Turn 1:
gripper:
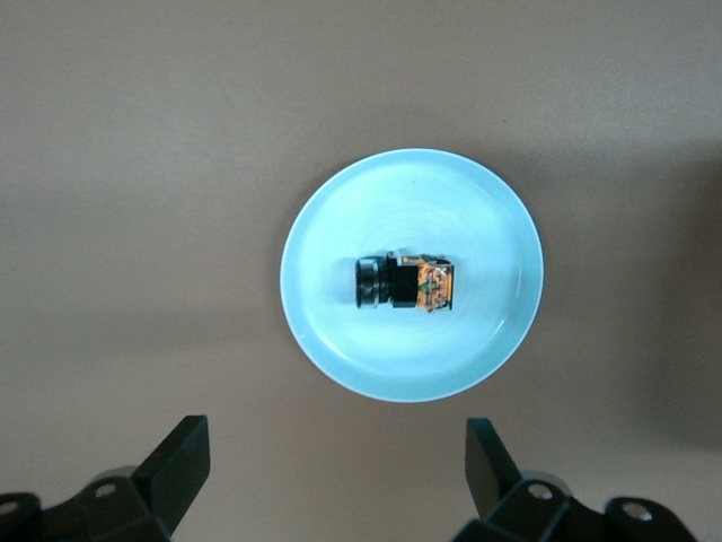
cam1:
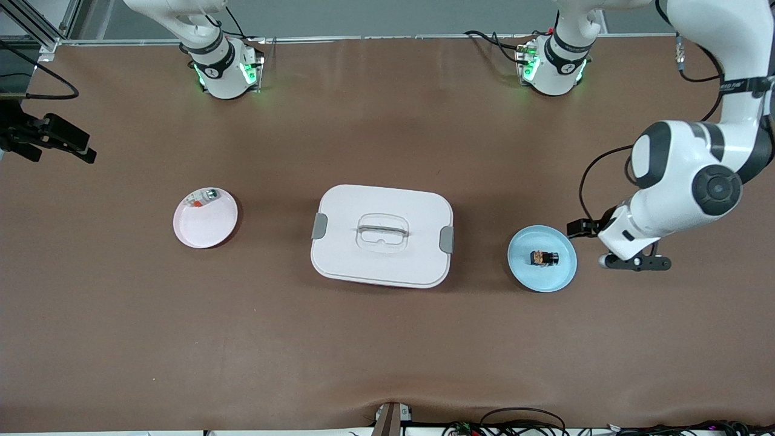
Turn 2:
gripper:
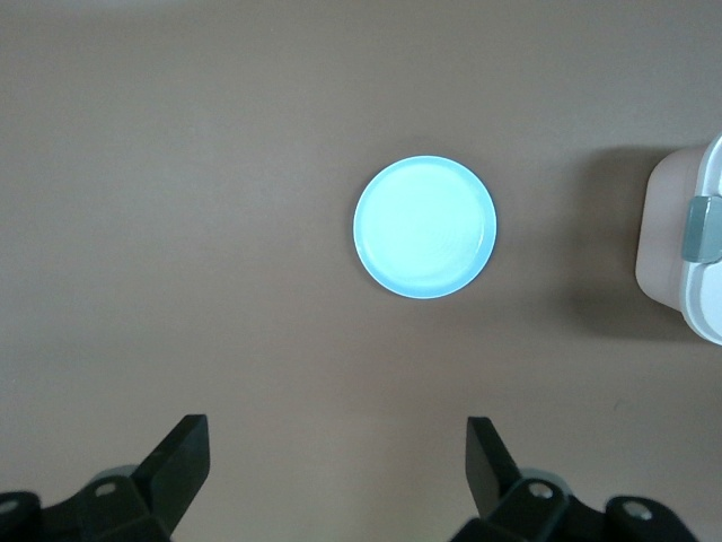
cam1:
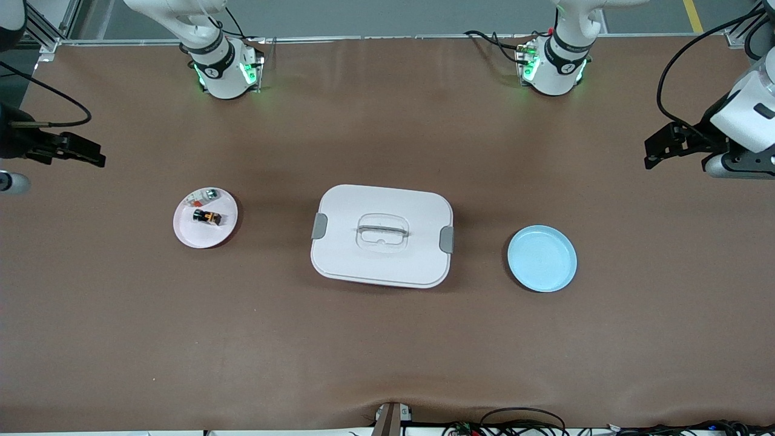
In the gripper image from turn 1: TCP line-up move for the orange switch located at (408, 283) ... Right: 40mm / up: 45mm
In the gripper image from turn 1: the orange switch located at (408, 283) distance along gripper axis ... 136mm
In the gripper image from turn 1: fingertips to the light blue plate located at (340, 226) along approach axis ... 156mm
